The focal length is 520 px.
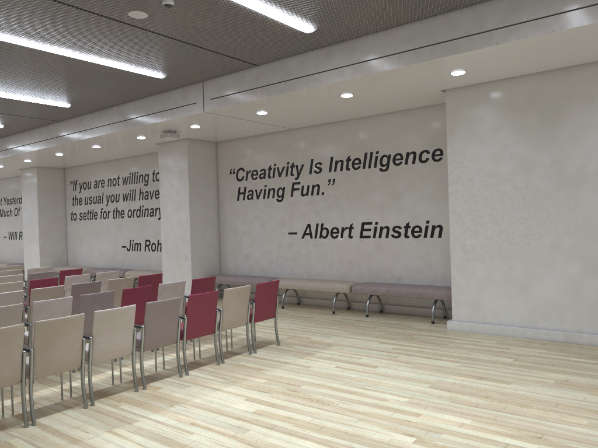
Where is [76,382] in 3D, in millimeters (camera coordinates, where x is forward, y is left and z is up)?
(5574, 2392, -1708)

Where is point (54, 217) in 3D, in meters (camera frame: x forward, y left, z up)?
(15.58, 7.35, 0.20)

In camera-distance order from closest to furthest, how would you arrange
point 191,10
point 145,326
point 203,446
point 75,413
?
point 203,446
point 75,413
point 145,326
point 191,10

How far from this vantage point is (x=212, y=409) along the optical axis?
15.3ft

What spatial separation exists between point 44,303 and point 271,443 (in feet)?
10.5

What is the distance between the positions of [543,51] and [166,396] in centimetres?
551

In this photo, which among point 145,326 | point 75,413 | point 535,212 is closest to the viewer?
point 75,413

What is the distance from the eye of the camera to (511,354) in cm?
615

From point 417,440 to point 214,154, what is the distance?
8.89 m

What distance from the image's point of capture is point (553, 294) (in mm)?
6735

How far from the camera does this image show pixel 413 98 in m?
8.02

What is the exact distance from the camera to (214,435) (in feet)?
13.4

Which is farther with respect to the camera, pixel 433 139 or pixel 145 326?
pixel 433 139

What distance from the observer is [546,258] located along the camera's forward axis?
6.77 metres

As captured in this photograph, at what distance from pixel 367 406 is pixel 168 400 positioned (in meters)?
1.88

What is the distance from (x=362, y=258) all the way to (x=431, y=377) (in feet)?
13.8

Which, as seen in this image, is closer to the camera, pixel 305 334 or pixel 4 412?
pixel 4 412

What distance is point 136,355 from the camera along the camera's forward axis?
6668mm

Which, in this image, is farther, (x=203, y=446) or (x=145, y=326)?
(x=145, y=326)

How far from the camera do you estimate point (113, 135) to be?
407 inches

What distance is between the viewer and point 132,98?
9488 millimetres

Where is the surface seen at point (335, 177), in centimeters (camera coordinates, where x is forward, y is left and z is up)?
(979, -69, 89)

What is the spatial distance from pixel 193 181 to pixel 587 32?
313 inches
